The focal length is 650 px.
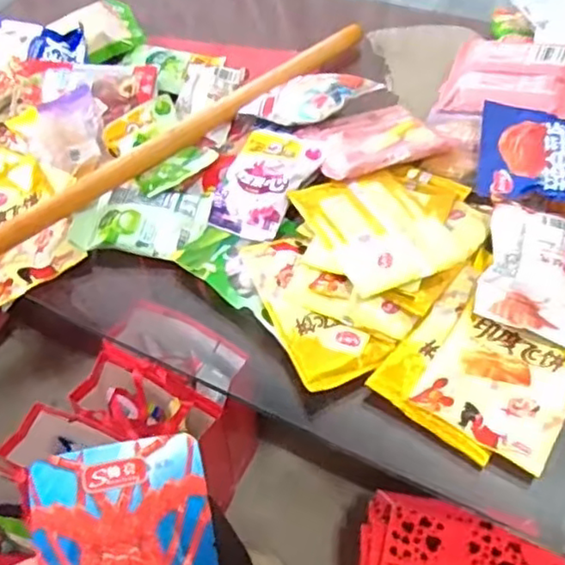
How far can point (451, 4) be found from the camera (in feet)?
3.347

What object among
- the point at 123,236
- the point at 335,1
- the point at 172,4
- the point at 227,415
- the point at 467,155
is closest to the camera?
the point at 123,236

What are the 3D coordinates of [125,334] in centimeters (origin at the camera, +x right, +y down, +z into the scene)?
(-22.2, 7.2, 89.6)

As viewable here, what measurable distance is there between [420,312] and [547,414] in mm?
121

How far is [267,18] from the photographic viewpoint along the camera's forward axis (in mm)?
1185

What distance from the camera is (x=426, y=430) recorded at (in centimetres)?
51.9

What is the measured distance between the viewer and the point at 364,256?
22.52 inches

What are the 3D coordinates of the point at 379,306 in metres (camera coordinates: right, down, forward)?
(0.080, 0.020, 0.558)

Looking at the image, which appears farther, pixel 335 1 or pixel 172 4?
pixel 172 4

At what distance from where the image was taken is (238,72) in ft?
2.488

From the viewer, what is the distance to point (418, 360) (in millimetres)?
539

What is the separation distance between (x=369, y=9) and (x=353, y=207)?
2.107 ft

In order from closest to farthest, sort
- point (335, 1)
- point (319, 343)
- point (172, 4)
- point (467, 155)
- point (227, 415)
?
point (319, 343) → point (467, 155) → point (227, 415) → point (335, 1) → point (172, 4)

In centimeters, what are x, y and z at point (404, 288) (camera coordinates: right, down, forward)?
(10.1, 0.5, 56.0)

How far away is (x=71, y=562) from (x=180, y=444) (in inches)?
3.37

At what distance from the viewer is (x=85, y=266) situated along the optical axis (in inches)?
24.72

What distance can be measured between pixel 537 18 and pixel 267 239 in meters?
0.409

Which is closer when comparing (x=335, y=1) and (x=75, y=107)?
(x=75, y=107)

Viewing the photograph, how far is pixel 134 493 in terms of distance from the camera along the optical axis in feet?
1.175

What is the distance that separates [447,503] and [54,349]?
2.172 feet

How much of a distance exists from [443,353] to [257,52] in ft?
2.766

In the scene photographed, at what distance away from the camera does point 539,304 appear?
560 mm

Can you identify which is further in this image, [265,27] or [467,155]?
[265,27]
